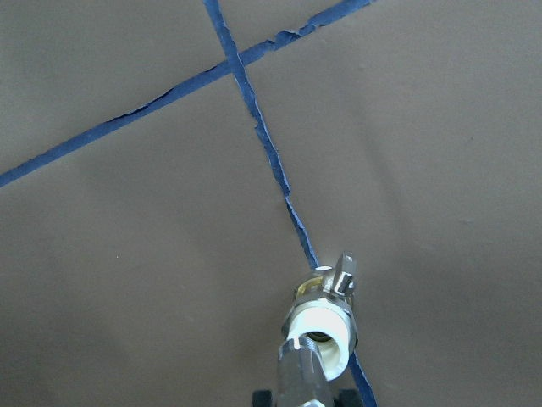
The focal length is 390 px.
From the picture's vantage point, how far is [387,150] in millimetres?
272

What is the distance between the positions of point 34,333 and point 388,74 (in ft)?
1.228

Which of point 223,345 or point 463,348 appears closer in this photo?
point 463,348

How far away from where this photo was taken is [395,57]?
263mm

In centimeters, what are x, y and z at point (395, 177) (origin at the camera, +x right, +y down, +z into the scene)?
(8.6, -1.7, 27.3)

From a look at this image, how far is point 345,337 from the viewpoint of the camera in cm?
19.7

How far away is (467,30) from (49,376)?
0.443 metres

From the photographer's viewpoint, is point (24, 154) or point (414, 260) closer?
point (414, 260)

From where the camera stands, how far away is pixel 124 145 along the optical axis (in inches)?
12.36

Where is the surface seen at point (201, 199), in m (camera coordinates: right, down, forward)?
(-0.055, -0.002, 0.306)

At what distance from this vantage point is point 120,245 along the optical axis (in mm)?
327

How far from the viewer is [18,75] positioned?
1.068ft

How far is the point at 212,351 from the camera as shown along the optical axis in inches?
12.67

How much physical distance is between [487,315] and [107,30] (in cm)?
35.1

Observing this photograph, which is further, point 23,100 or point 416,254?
point 23,100

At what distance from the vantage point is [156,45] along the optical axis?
0.297m

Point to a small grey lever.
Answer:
[345,271]

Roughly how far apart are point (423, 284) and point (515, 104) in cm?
13.4
